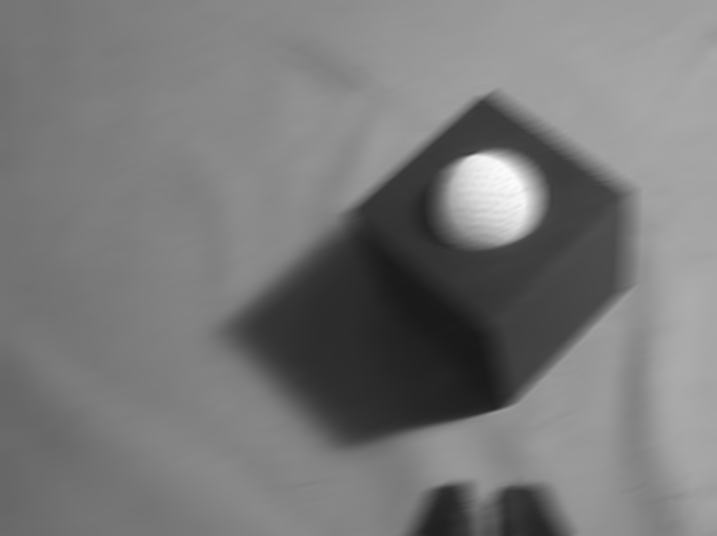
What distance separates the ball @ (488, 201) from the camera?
37 centimetres
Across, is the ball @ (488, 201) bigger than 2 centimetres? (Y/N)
Y
